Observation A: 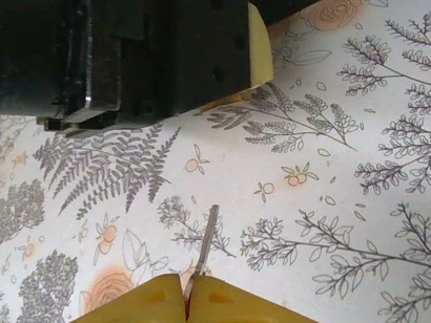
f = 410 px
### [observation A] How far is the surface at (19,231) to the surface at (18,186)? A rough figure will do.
5 centimeters

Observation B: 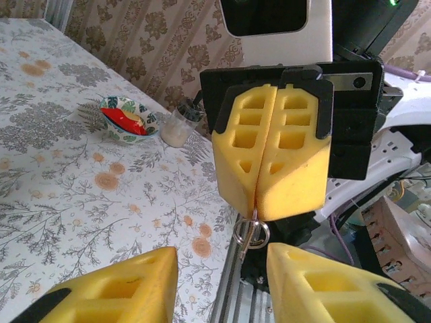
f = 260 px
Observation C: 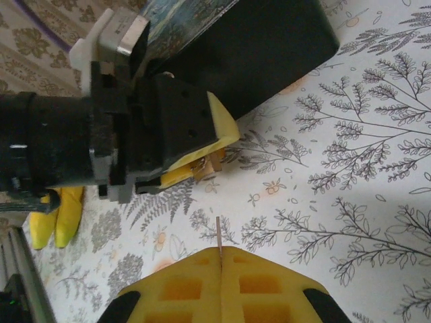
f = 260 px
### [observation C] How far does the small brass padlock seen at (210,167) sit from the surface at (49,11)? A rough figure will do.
68 centimeters

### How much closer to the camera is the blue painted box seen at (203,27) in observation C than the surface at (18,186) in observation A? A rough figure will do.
15 centimeters

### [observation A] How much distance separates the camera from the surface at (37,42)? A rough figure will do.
12 centimeters

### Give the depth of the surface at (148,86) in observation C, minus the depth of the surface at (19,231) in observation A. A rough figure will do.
-14 centimeters

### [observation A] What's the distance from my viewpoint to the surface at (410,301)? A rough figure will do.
15 centimeters

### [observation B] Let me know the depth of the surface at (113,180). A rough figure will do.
46 centimeters

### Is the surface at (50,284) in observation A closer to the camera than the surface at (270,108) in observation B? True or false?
False

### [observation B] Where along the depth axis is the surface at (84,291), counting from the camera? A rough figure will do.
6 centimeters

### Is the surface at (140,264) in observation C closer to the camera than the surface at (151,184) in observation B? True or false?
True

